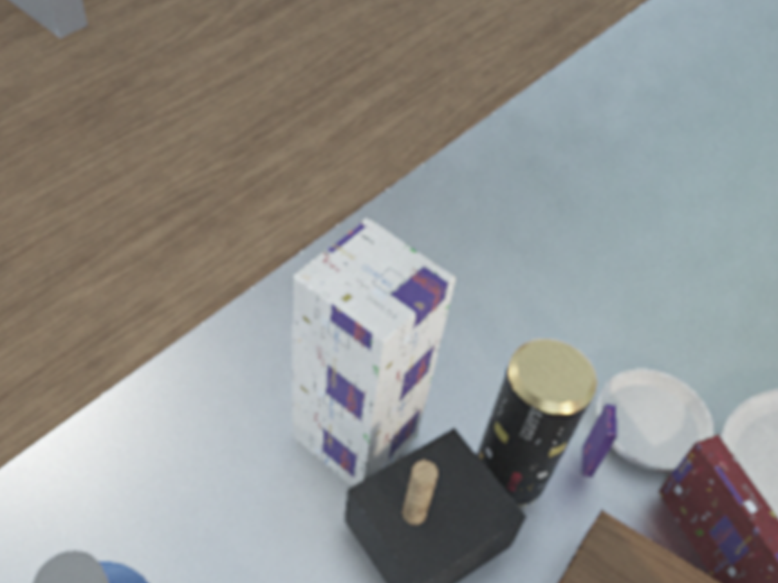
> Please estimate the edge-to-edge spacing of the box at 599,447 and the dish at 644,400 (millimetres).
10 millimeters
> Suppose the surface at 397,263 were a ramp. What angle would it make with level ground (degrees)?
0 deg
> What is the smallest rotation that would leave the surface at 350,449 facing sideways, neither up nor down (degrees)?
0 deg
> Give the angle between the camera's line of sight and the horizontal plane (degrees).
51 deg
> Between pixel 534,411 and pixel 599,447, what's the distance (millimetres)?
108 millimeters
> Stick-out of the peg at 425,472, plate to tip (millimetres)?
56 millimeters
